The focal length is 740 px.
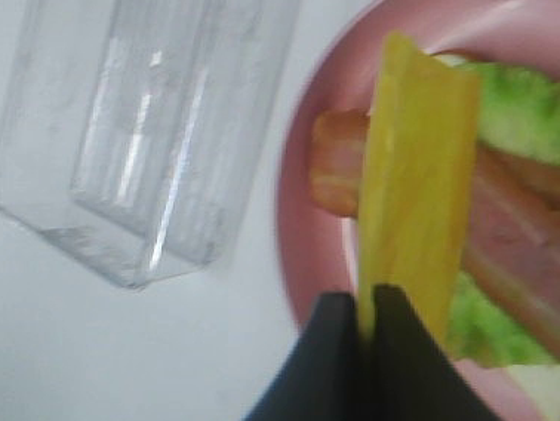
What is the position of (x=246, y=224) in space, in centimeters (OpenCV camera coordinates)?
(-1.7, 0.7, 38.2)

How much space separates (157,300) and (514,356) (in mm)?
212

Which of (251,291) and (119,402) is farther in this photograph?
(119,402)

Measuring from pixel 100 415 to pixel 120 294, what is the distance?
69mm

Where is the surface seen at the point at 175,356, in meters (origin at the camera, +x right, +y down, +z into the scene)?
(-0.055, 0.077, 0.408)

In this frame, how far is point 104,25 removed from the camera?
0.448m

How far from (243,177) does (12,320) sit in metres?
0.204

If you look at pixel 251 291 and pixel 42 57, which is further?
pixel 42 57

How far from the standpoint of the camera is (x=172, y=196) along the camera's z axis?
0.408 metres

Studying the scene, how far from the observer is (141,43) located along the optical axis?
0.431m

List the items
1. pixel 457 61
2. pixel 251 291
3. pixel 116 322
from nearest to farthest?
pixel 457 61 → pixel 251 291 → pixel 116 322

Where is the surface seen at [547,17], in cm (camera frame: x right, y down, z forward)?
(10.5, -7.6, 28.0)

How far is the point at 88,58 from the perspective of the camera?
1.490 feet

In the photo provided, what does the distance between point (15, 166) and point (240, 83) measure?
0.150 m

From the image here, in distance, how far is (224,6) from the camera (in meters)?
0.392

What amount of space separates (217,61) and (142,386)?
18.1 centimetres

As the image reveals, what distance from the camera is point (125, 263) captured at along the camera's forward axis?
0.381 m

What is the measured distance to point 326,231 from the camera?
1.096ft

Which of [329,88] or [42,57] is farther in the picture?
[42,57]

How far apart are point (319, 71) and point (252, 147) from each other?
75 mm

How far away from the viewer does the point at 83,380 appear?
1.482 feet

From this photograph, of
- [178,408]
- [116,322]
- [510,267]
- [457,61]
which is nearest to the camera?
[510,267]

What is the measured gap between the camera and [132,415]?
426mm
